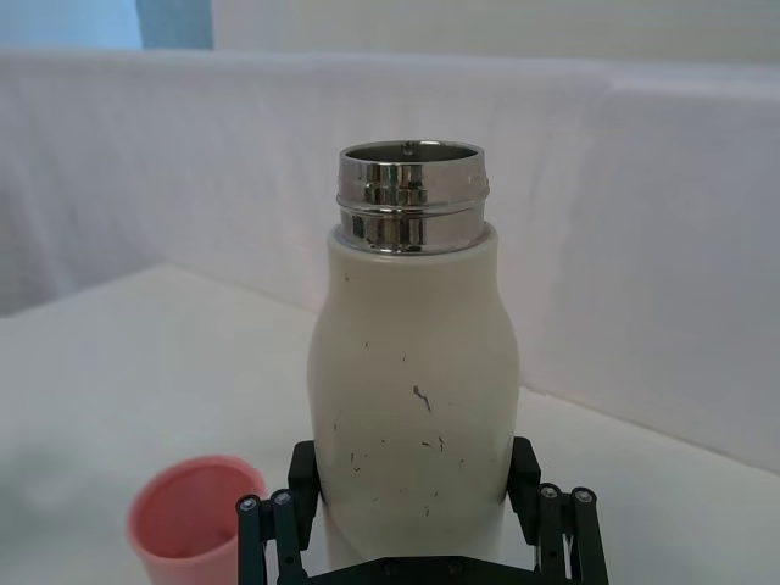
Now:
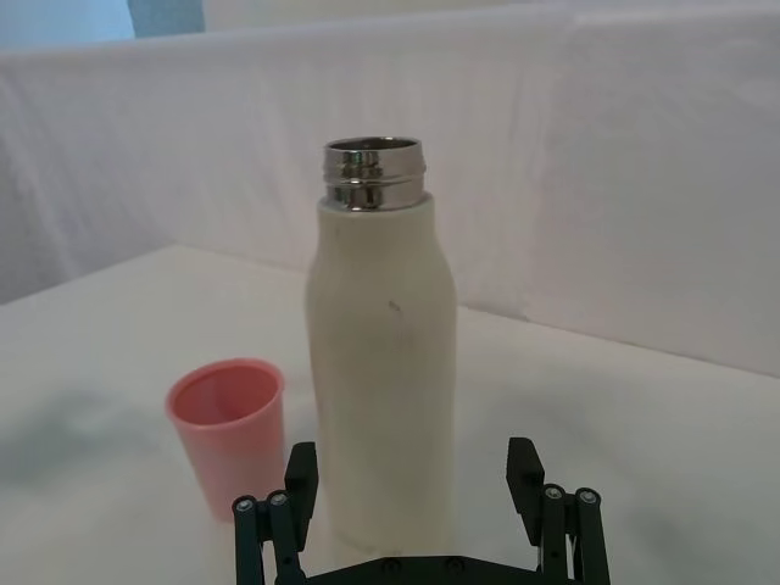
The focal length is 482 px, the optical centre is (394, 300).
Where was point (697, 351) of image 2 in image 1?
[720, 442]
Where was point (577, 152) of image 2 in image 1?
[604, 221]
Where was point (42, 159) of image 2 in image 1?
[31, 161]
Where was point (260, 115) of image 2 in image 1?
[261, 142]
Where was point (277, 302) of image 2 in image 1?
[267, 344]
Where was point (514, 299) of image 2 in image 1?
[523, 363]
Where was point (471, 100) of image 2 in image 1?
[490, 153]
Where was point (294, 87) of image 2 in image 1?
[299, 117]
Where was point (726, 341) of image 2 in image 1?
[754, 437]
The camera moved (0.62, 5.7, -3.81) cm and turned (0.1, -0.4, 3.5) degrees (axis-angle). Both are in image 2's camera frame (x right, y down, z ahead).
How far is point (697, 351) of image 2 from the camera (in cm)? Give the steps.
Match in image 1: (720, 442)
Lens distortion: small
With the camera's turn undone = (720, 442) rotated by (-0.1, 0.4, -3.5) degrees = (733, 423)
Parallax in y = 423 - 351 = 72 px
Pixels from centre = 423 - 300 = 123 px
Depth = (focal length · move down - pixels from centre · move ahead) / parallax = (482 · 5.7 - 123 · (-3.81)) / 72 = (2747.4 - (-468.63)) / 72 = 3216.03 / 72 = 44.7 cm
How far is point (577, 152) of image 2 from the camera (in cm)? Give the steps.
Match in image 1: (604, 221)
Lens distortion: small
With the camera's turn undone = (604, 221) rotated by (-0.1, 0.4, -3.5) degrees = (603, 209)
Parallax in y = 209 - 152 = 57 px
Pixels from centre = 209 - 300 = -91 px
Depth = (focal length · move down - pixels from centre · move ahead) / parallax = (482 · 5.7 - (-91) · (-3.81)) / 57 = (2747.4 - 346.71) / 57 = 2400.69 / 57 = 42.1 cm
